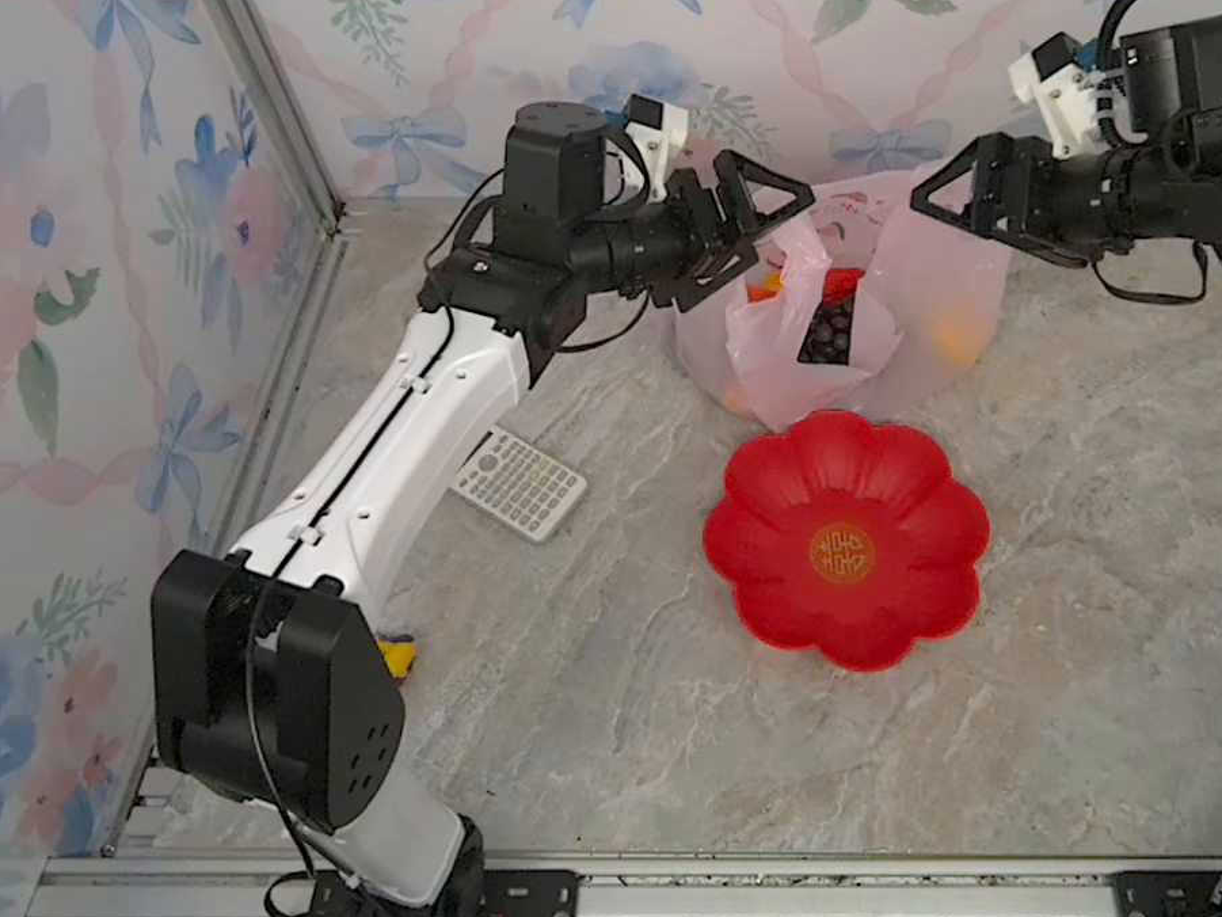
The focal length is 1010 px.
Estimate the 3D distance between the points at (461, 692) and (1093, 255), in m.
0.630
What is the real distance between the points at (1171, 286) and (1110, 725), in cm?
52.5
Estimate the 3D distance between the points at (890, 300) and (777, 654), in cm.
33.8
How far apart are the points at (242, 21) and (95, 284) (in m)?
0.344
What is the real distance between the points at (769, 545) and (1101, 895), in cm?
38.3
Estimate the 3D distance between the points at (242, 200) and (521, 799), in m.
0.690
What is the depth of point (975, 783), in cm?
82.6
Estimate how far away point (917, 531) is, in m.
0.959
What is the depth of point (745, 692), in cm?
87.4
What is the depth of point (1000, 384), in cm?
108.1
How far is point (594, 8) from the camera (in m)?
1.081
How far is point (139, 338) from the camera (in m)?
0.906
